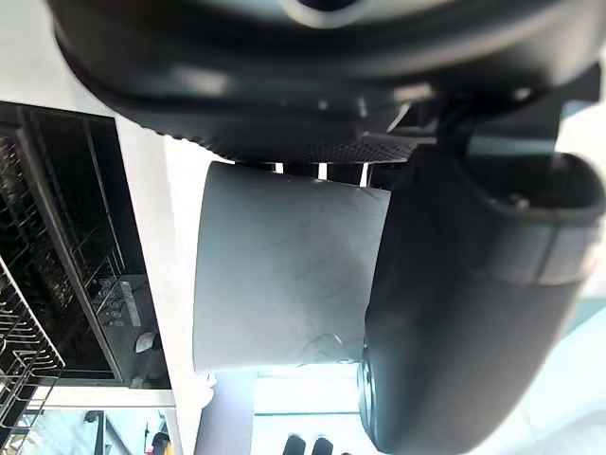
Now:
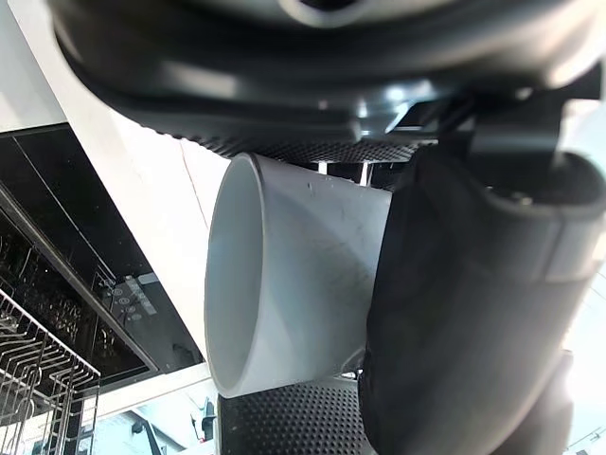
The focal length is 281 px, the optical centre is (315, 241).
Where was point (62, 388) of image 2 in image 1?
[21, 367]
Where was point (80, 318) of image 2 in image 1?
[64, 305]
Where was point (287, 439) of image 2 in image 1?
out of view
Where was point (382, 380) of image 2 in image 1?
on the gripper
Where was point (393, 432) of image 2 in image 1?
on the gripper
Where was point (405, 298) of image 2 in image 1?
on the gripper
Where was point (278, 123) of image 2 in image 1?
on the gripper
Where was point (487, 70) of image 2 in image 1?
on the gripper
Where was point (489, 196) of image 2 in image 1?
on the gripper
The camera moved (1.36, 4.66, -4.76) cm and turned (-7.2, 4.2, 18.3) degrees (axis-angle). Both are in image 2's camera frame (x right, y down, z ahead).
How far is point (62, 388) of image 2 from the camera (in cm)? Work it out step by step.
In image 1: (21, 367)
Lens distortion: too large to triangulate
Depth by eye ≈ 56.8 cm
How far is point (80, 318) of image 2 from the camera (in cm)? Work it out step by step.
In image 1: (64, 305)
Lens distortion: small
Corrected for the turn = (64, 305) rotated by (7.2, -4.2, -18.3) degrees = (65, 353)
Parallax in y = 353 − 318 = 35 px
Pixels from centre = 353 − 241 = 112 px
Depth = (focal length × move down − pixels from centre × move ahead) / parallax = (281 × 4.66 − 112 × (-4.76)) / 35 = (1309.46 − (-533.12)) / 35 = 1842.58 / 35 = 52.6 cm
